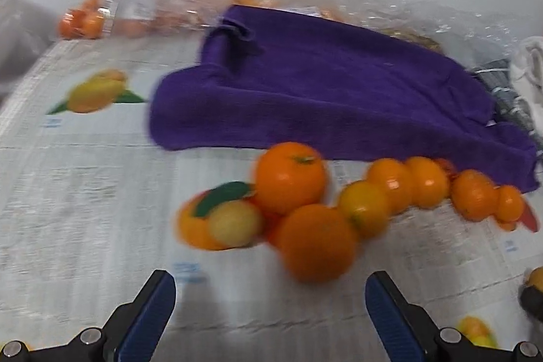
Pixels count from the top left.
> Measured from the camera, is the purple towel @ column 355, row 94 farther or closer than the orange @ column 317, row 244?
farther
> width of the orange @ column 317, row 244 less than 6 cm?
yes
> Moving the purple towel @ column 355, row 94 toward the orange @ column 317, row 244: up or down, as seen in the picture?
down
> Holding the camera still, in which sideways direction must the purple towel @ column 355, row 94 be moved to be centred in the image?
left
